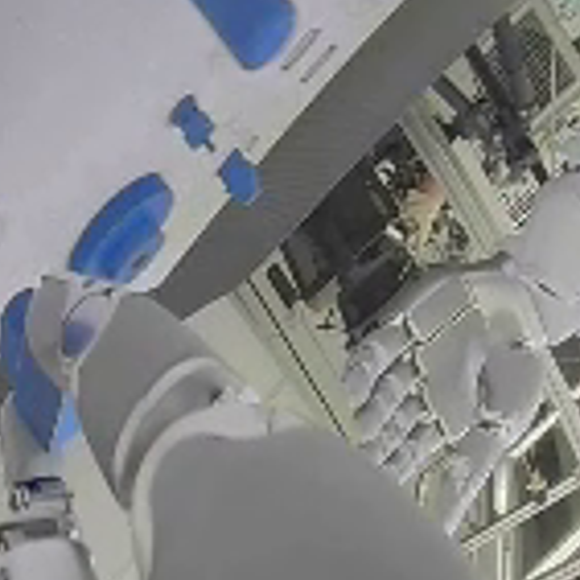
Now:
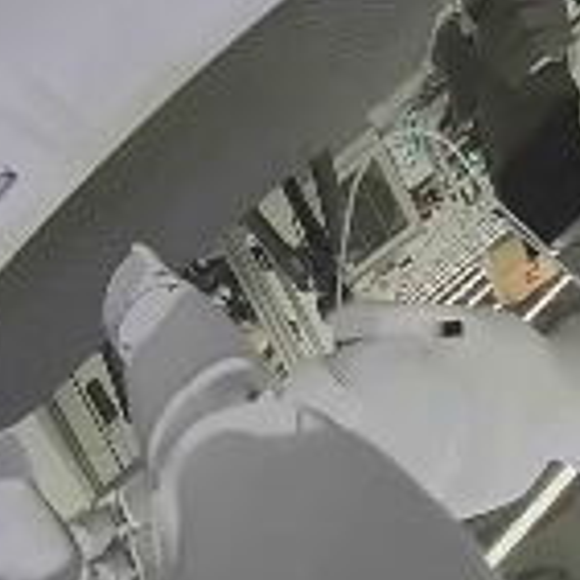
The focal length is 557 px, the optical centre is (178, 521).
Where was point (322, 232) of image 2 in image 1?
[504, 90]
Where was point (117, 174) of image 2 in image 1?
[372, 47]
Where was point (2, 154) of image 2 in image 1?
[334, 32]
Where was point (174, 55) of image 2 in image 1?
out of view
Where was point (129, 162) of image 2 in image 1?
[383, 37]
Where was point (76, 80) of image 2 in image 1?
out of view
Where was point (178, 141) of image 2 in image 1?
[414, 18]
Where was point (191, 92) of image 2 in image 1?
out of view
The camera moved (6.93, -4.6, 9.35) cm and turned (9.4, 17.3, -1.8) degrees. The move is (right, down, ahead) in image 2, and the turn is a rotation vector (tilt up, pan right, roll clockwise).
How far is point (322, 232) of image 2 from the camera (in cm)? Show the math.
Same point in image 1: (504, 90)
Lens distortion: too large to triangulate
Depth: about 71.5 cm
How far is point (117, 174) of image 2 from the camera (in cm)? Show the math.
Same point in image 1: (372, 47)
Lens distortion: too large to triangulate
Depth: about 29.0 cm
